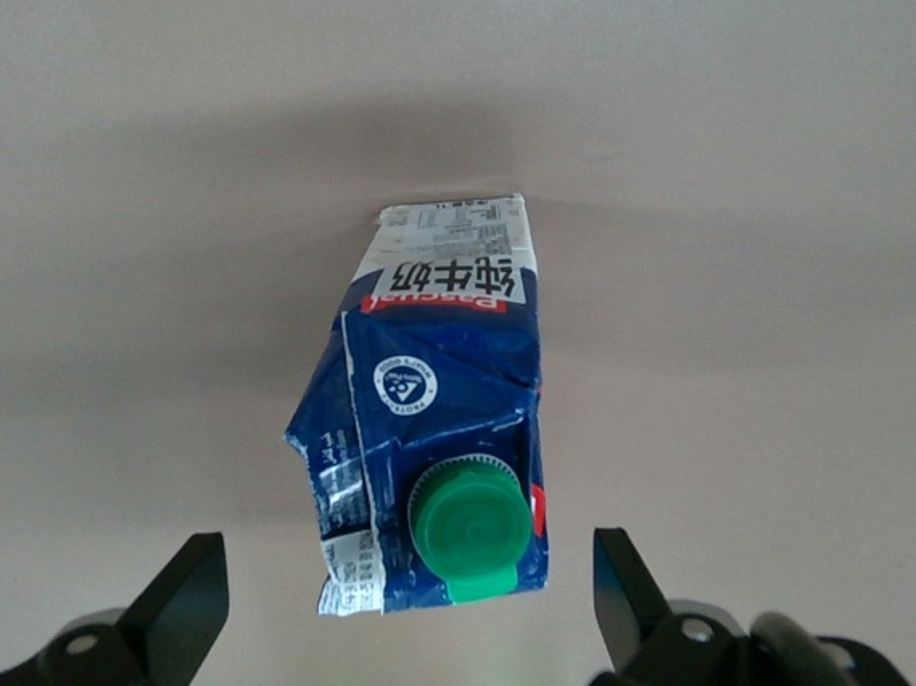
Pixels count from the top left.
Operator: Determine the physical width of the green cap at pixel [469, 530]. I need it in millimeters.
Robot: around 31 mm
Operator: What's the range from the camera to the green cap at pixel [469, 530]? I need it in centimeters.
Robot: around 15.8 cm
